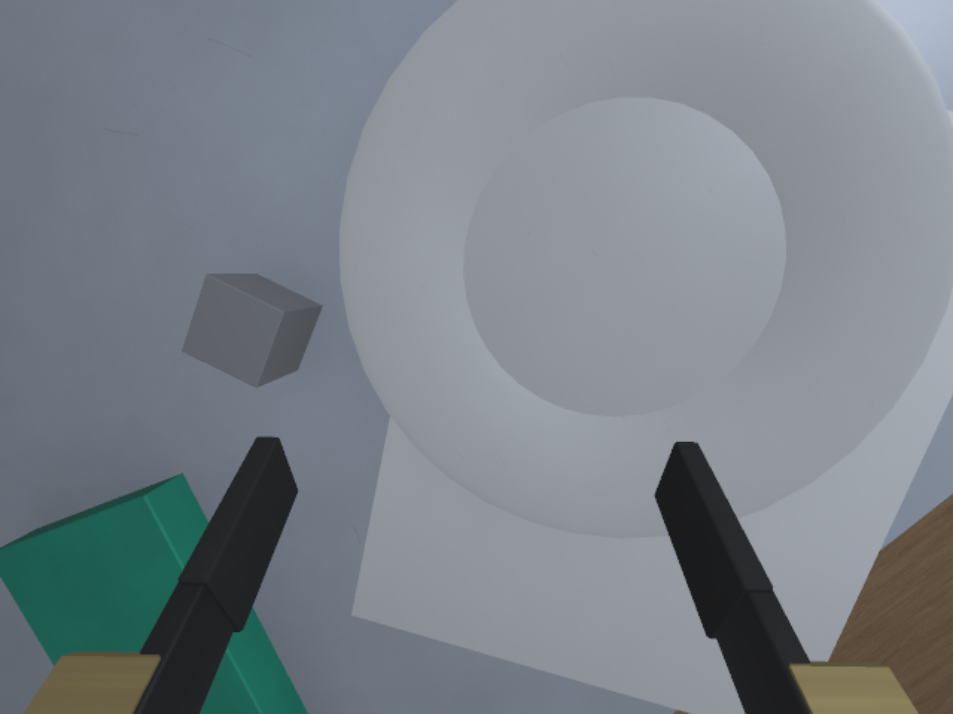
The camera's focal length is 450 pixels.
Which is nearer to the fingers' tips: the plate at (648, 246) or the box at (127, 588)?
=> the plate
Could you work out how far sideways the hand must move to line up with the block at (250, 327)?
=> left by 3.1 in
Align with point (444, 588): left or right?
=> left
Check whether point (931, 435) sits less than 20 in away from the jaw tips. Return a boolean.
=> true
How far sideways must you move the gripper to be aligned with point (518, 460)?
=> right by 0.6 in
